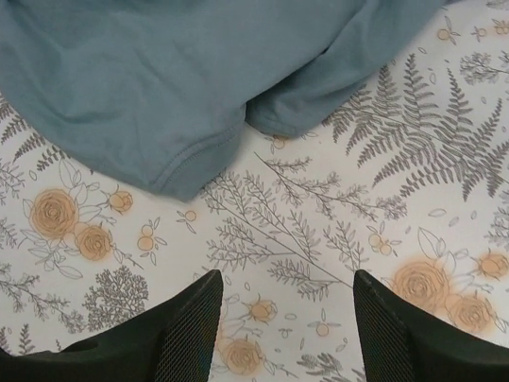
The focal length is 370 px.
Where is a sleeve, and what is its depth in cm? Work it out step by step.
Location: (382, 27)
Endpoints: (331, 43), (364, 81)
Apparent span = √((364 − 331)² + (81 − 43)²) = 50 px
Physical span ≈ 3.3 cm
Distance from the camera = focal length × physical span / apparent span = 370 × 3.3 / 50 = 24.4 cm
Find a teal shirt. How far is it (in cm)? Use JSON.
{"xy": [145, 89], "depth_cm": 28.6}
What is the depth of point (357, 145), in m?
0.276
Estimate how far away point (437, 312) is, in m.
0.270
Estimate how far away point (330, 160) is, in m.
0.277
